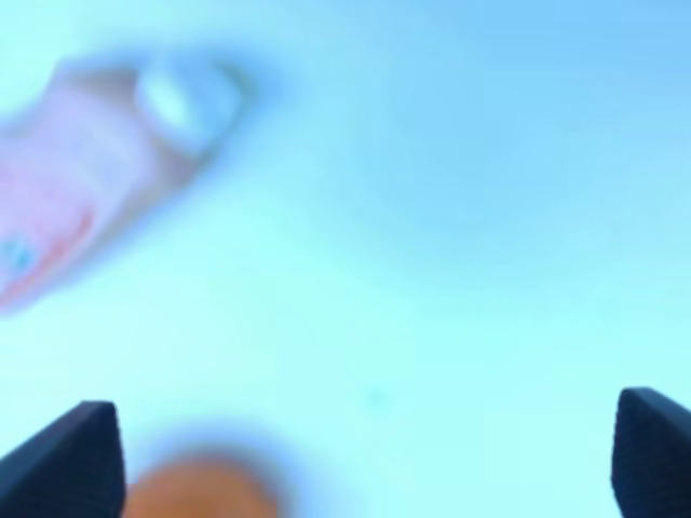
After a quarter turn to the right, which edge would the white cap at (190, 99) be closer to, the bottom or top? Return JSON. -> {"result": "top"}
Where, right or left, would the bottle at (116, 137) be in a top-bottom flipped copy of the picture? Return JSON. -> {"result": "left"}
